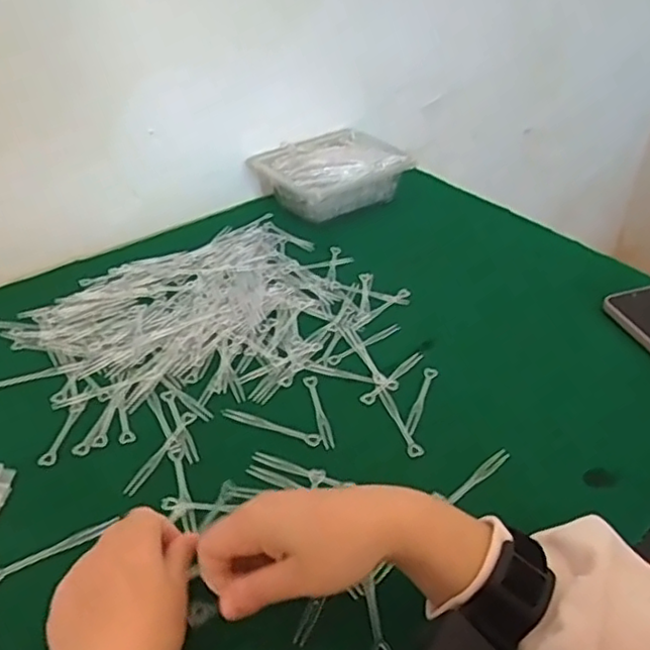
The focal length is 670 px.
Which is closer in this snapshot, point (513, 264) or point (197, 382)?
point (197, 382)

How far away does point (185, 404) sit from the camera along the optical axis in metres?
0.572

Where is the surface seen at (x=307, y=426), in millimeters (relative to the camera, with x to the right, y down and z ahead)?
(-14, 83, 549)

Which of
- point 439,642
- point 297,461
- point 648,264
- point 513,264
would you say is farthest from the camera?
point 648,264

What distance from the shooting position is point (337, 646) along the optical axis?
1.549ft

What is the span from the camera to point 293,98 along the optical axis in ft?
2.790

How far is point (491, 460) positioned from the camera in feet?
1.670

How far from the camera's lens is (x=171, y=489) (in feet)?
1.644

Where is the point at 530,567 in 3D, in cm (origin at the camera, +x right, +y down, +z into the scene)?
(11.4, 13.4, 36.1)

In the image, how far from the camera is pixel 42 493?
50.1 centimetres

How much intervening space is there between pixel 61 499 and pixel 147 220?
38.2cm

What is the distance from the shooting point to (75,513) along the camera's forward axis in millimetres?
489

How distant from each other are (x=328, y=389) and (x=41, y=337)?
0.895 feet

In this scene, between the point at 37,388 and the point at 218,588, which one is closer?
the point at 218,588

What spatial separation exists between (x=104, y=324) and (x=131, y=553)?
313mm

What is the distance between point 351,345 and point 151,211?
315mm

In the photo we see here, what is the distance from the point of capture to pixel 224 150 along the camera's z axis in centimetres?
82.7

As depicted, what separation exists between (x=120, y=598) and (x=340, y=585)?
0.115m

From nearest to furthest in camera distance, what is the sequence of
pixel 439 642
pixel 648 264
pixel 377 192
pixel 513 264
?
pixel 439 642 < pixel 513 264 < pixel 377 192 < pixel 648 264

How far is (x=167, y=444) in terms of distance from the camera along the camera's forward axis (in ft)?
1.768

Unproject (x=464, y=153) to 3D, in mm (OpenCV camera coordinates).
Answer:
(234, -286, 1105)

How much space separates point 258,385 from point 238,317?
0.091 m
